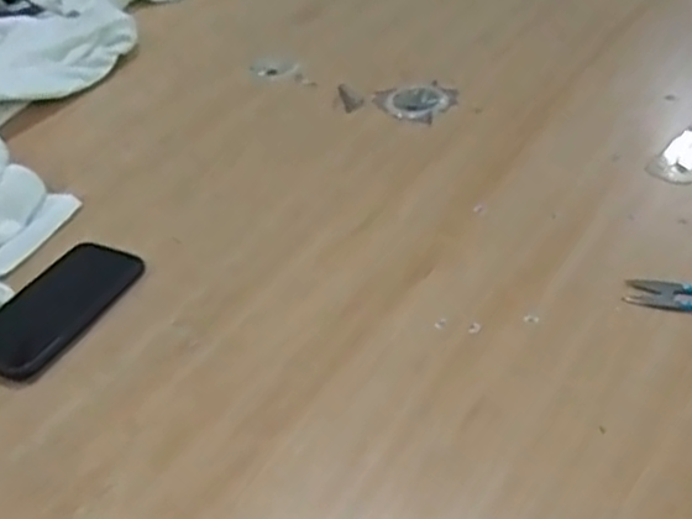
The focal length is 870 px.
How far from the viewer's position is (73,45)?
41.20 inches

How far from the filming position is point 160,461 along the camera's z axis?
1.966ft

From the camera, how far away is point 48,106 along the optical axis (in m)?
1.007

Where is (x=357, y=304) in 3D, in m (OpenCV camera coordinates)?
(0.010, 0.037, 0.713)

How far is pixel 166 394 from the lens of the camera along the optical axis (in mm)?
649

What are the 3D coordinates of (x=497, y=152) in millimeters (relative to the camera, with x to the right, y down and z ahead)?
(141, -100, 811)

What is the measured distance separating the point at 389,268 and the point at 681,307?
0.235 m

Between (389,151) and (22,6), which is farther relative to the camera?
(22,6)

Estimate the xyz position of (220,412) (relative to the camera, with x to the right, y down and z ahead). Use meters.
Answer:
(-0.090, 0.109, 0.631)

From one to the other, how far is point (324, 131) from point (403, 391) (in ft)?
1.214

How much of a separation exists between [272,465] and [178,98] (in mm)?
558

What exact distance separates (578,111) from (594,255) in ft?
0.641

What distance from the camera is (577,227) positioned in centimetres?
74.6

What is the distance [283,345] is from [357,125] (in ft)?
1.066

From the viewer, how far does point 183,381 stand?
660mm

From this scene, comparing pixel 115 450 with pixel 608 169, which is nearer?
pixel 115 450

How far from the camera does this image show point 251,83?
1.020m

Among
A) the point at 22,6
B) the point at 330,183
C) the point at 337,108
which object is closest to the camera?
the point at 330,183

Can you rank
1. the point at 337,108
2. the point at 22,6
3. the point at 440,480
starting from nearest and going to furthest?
the point at 440,480, the point at 337,108, the point at 22,6

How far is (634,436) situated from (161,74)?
2.428 ft

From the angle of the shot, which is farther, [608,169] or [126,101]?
[126,101]

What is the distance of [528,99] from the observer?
877 mm

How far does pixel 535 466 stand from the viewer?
0.567 metres
